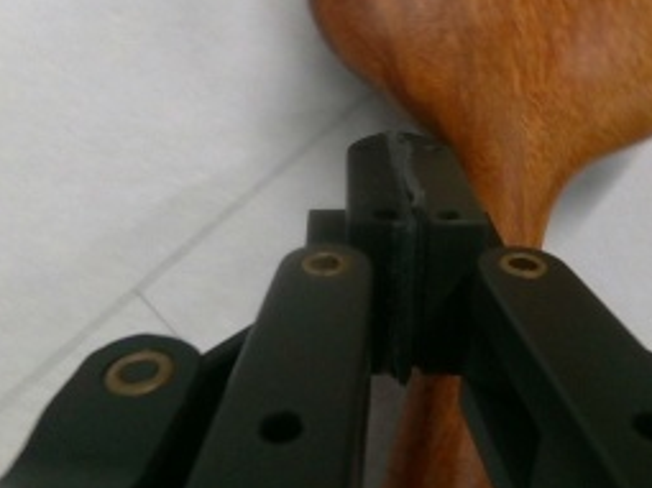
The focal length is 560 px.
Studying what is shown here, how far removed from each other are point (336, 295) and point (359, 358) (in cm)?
1.3

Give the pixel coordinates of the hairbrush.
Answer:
(530,44)

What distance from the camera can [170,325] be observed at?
0.367 ft

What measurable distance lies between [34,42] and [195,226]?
50 mm

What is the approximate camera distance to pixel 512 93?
0.291ft

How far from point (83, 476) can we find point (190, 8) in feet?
0.328

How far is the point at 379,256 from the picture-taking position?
8.8 cm

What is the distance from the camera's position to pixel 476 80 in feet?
0.289

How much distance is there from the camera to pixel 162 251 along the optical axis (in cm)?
11.3

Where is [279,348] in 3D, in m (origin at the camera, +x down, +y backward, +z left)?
(0.012, -0.064, 0.005)

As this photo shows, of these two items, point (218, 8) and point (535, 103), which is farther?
point (218, 8)

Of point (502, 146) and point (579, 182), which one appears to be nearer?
point (502, 146)

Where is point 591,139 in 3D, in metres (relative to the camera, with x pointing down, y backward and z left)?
(-0.018, -0.093, -0.046)

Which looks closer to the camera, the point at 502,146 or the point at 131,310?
the point at 502,146

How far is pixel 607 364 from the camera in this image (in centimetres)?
6.0

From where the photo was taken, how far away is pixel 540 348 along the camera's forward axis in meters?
0.063

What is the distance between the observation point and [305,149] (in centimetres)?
12.1

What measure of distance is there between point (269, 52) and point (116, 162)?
40mm
